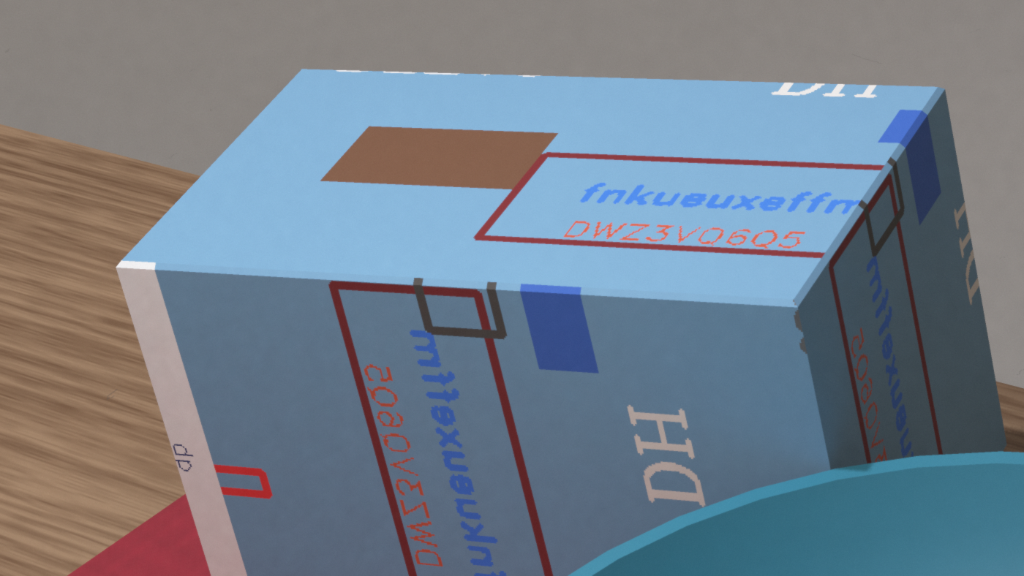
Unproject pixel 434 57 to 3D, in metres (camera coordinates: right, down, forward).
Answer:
(-0.058, -0.171, 2.734)

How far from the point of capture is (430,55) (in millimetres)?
2739

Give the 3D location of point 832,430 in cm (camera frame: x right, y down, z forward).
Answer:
(4.7, 2.1, 54.2)

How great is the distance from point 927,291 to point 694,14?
2141 millimetres

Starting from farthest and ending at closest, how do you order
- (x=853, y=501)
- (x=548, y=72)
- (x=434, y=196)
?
(x=548, y=72) → (x=434, y=196) → (x=853, y=501)

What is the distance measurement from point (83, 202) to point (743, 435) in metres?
0.253

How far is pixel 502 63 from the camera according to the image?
106.38 inches

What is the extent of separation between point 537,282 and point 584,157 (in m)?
0.037

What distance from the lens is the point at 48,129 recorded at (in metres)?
2.769

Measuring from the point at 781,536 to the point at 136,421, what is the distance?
0.590ft

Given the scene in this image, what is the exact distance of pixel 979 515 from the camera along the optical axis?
21.11 inches

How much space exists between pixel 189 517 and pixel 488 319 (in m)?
0.110

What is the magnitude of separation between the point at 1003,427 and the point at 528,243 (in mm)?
96

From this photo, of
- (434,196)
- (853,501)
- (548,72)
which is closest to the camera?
(853,501)

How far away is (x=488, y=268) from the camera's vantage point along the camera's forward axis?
21.88 inches

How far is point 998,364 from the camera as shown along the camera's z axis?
2.213 metres

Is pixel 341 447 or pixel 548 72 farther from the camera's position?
pixel 548 72

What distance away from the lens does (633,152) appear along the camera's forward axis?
0.578 m

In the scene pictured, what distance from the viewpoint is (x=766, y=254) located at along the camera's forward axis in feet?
1.777

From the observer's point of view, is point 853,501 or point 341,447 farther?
point 341,447

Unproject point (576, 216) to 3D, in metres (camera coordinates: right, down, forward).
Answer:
(0.010, -0.011, 0.564)

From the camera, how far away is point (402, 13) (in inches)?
110.66
